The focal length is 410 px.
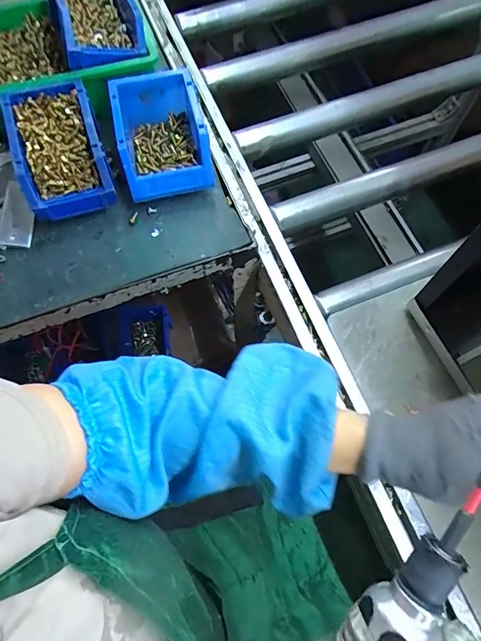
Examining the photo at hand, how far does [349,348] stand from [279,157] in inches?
23.79

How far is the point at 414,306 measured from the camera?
0.478 meters

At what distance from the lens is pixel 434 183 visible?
3.973ft

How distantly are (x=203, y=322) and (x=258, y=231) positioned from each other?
0.523 meters

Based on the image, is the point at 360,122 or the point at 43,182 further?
the point at 360,122

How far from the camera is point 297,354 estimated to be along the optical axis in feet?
1.115

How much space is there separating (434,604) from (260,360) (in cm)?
18.6

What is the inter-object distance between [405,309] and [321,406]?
0.273 m

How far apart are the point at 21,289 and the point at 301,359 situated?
35.9cm

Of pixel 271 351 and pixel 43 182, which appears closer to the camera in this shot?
pixel 271 351

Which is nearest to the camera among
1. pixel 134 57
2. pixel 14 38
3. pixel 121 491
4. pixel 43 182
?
pixel 121 491

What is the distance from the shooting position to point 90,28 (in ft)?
1.871

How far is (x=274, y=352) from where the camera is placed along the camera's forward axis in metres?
0.339

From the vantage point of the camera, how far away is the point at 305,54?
762 millimetres

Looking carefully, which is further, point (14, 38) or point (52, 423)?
point (14, 38)

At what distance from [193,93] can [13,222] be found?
29.1 cm

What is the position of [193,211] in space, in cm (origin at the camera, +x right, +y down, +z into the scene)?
(-6.3, -14.4, 53.8)

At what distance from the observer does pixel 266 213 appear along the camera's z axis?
57.8cm

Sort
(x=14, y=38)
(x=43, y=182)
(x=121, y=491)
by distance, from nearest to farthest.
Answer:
(x=121, y=491) < (x=43, y=182) < (x=14, y=38)

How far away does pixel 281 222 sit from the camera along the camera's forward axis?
59.1cm

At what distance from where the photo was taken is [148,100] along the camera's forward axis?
55.7 cm

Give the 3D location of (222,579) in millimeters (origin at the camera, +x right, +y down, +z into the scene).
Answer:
(-19, 270, 424)

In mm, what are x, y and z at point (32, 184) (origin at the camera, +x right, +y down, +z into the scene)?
(-251, -165, 491)
